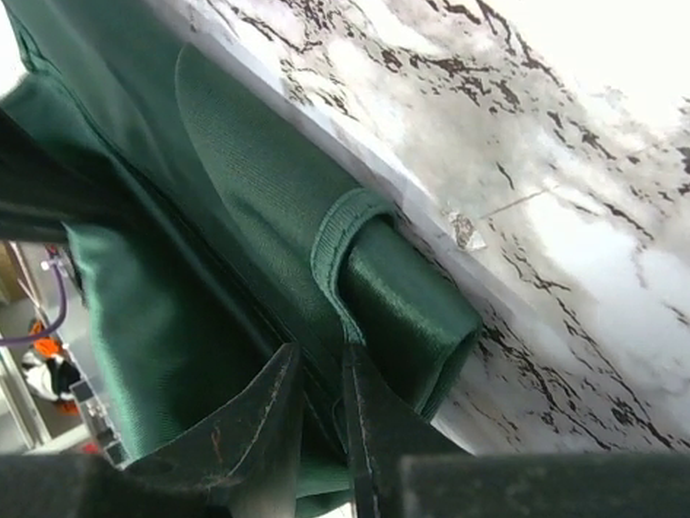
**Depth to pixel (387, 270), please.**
Roughly 11.4 centimeters.

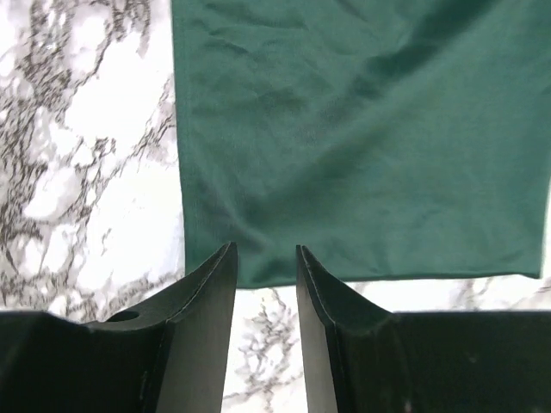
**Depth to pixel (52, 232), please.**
Roughly 20.2 centimeters.

